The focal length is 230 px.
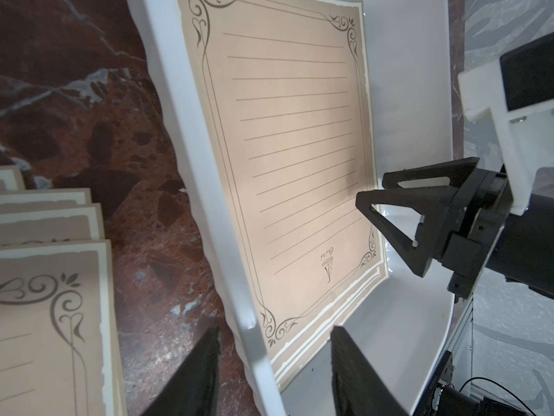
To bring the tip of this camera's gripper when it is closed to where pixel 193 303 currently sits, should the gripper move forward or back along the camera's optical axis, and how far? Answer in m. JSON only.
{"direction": "forward", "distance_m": 0.051}

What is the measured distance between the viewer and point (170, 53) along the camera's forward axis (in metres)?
0.063

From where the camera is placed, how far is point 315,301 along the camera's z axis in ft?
0.701

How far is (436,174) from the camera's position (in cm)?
21.8

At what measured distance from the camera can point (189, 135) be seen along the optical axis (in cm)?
6.8

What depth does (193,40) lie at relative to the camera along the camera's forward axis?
13.1 centimetres

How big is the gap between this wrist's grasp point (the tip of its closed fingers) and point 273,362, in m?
0.110

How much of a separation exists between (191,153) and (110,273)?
0.083 meters

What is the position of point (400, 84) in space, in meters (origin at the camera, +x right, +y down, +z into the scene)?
(0.123, -0.115, 0.231)

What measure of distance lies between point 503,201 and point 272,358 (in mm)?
189

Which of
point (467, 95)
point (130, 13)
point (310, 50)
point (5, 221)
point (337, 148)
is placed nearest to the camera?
point (5, 221)

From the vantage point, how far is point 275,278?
0.182m

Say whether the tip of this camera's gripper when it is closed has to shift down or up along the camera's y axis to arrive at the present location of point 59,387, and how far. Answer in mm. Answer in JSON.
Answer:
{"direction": "down", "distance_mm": 28}

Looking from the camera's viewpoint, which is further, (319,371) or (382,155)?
(382,155)

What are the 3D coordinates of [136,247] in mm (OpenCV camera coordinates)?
(-75, 20, 125)

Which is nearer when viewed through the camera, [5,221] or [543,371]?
[5,221]

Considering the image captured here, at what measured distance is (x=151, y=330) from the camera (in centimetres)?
13.2

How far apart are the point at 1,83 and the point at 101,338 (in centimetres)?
11.1

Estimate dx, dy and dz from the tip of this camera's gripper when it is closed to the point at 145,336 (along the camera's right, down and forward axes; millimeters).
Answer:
(-73, 18, 35)

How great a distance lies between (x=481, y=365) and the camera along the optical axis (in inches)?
26.61

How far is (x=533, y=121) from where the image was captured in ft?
0.458

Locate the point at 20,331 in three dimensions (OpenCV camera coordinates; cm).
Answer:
(-10.9, 4.9, 9.8)

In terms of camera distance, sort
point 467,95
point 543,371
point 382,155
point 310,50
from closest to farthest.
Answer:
1. point 467,95
2. point 310,50
3. point 382,155
4. point 543,371

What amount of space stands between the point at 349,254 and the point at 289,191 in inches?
4.12

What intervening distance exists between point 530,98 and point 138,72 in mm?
214

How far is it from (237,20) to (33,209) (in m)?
0.145
